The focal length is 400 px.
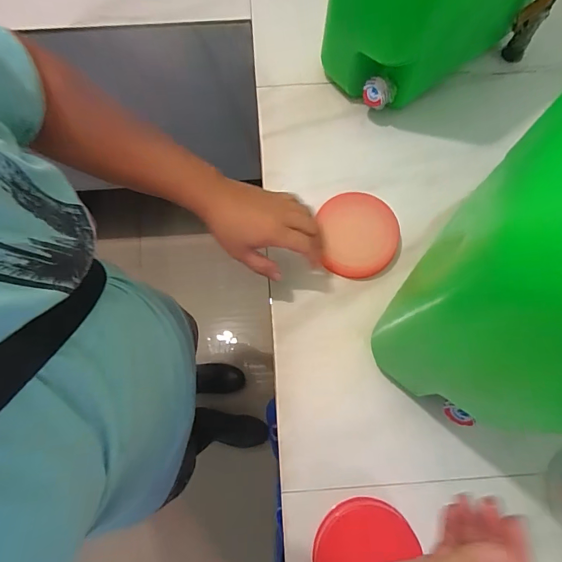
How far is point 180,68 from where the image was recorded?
0.766 metres

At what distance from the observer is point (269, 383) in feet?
5.774

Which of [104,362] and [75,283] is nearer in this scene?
[75,283]

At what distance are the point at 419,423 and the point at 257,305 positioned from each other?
128.4 cm

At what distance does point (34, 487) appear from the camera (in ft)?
0.856

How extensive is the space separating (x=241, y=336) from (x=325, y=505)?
1300 mm

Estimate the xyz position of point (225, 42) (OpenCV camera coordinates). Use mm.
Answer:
(-100, -430, 726)

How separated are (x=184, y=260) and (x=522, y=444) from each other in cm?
133.7

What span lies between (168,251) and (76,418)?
4.347 ft

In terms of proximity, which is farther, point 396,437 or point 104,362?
point 396,437

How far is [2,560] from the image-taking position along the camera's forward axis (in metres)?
0.229

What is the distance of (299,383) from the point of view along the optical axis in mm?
524

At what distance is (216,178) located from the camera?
17.87 inches

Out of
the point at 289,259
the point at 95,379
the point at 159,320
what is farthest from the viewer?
the point at 289,259

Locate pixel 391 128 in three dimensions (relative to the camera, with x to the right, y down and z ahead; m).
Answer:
(0.169, -0.234, 0.621)

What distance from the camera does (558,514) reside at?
0.478 meters

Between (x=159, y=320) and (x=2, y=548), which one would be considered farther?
(x=159, y=320)

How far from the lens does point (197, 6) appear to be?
2.306ft

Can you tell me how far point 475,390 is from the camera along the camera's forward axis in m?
0.360

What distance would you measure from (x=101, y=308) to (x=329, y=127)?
1.471 ft

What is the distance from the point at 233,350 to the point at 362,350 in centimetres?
129.1

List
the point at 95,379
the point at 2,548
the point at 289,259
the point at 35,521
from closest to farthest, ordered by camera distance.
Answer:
the point at 2,548
the point at 35,521
the point at 95,379
the point at 289,259

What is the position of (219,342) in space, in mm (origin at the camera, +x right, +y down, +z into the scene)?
(-267, 265, 1751)
